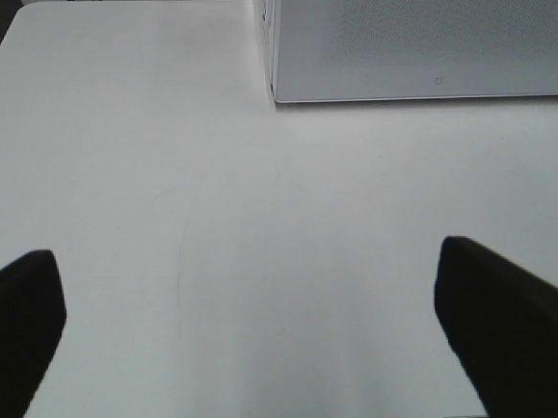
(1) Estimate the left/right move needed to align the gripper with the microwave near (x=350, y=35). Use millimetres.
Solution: right 103
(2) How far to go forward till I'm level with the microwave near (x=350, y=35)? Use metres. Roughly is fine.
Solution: 0.38
